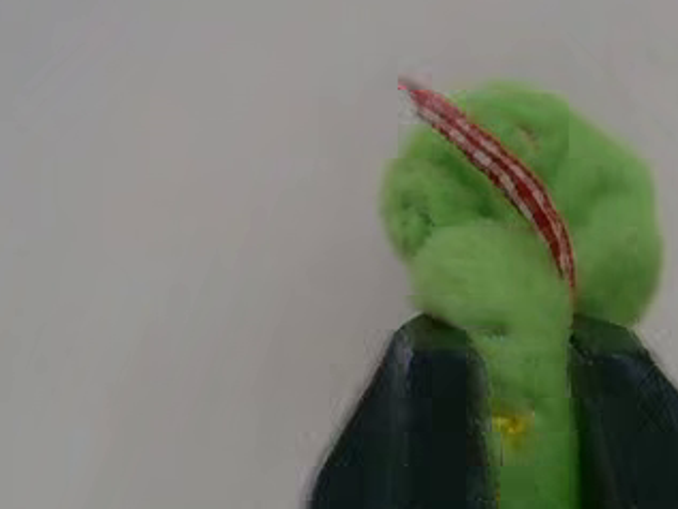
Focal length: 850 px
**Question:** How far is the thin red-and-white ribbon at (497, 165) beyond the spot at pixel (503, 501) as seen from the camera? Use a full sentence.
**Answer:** The range offset of the thin red-and-white ribbon at (497, 165) beyond the spot at pixel (503, 501) is 3.0 centimeters.

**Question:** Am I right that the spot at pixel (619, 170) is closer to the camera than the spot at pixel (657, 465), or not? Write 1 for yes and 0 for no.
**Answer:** 0

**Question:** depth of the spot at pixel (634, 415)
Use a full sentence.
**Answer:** The z-distance from the camera to the spot at pixel (634, 415) is 6.9 centimeters.

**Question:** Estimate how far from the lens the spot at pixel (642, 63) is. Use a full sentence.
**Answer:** The spot at pixel (642, 63) is at a depth of 20.1 centimeters.

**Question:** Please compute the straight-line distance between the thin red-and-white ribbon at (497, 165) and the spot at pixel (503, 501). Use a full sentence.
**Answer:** A string stretched from the thin red-and-white ribbon at (497, 165) to the spot at pixel (503, 501) would measure 4.4 centimeters.

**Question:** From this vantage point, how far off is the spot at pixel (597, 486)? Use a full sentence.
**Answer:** From where the picture was taken, the spot at pixel (597, 486) is about 6.6 centimeters away.

